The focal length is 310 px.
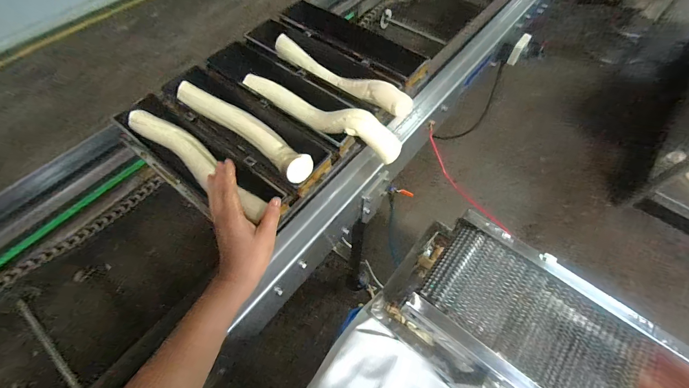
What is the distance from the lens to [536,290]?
20.73 inches

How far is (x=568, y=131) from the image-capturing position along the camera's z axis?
1.569 m

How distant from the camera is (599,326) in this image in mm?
495

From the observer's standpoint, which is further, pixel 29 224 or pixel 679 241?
pixel 679 241

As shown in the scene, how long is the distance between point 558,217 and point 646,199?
32.6 centimetres

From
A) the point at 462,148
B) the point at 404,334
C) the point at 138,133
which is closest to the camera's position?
the point at 138,133

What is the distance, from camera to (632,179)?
1331 mm

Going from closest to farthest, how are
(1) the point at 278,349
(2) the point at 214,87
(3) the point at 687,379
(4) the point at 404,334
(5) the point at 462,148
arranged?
(3) the point at 687,379, (4) the point at 404,334, (2) the point at 214,87, (1) the point at 278,349, (5) the point at 462,148

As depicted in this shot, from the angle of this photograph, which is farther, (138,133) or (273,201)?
(138,133)

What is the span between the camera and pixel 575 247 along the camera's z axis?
55.30 inches

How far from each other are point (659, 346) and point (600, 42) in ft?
7.559

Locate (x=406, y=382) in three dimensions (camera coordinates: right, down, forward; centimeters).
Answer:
(11.5, 34.8, 56.5)

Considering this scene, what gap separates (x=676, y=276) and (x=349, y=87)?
5.252ft

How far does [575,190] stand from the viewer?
4.679 feet

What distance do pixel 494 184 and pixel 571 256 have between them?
1.519 ft

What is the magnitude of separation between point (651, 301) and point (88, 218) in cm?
195.2

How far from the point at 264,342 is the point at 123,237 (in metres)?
0.701

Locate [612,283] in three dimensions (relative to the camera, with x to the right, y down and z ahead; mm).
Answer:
(1146, 383, 1307)

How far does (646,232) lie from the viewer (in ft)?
4.243

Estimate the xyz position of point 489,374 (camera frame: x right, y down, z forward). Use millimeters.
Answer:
(227, 283, 478)

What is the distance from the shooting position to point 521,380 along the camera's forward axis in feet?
1.514

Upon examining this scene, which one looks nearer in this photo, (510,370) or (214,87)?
(510,370)

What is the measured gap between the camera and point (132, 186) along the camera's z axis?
0.723 meters
